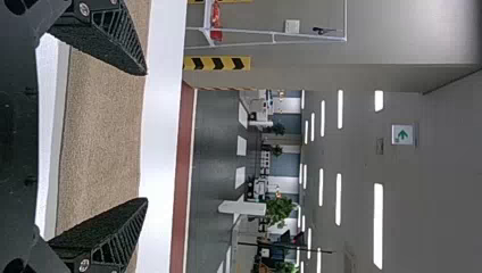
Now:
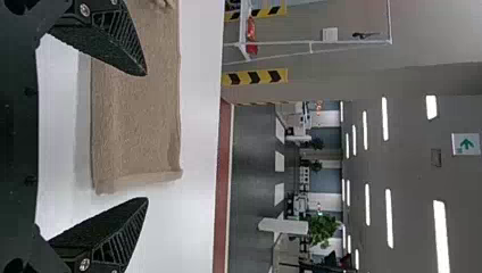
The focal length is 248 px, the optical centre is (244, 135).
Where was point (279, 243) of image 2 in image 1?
[238, 224]
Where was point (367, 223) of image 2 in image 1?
[320, 204]
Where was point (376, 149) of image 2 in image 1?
[331, 136]
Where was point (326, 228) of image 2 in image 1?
[283, 209]
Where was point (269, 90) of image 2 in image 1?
[232, 77]
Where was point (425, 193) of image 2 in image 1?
[369, 178]
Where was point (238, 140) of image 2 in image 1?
[200, 124]
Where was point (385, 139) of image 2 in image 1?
[339, 127]
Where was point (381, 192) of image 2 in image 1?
[333, 176]
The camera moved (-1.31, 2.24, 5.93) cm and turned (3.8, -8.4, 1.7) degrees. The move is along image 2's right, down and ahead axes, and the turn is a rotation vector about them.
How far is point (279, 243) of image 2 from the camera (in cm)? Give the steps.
Same point in image 1: (238, 224)
Lens distortion: small
With the camera's turn undone = (238, 224) rotated by (-3.8, 8.4, -1.7) degrees = (278, 243)
Disparity in x = 278 - 279 = -1 px, too small to triangulate
Estimated depth: about 630.3 cm
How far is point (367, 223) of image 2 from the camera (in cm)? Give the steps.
Same point in image 1: (320, 204)
Lens distortion: small
With the camera's turn undone = (320, 204) rotated by (-3.8, 8.4, -1.7) degrees = (367, 224)
Disparity in y = 224 - 223 = 1 px, too small to triangulate
Estimated depth: about 735.6 cm
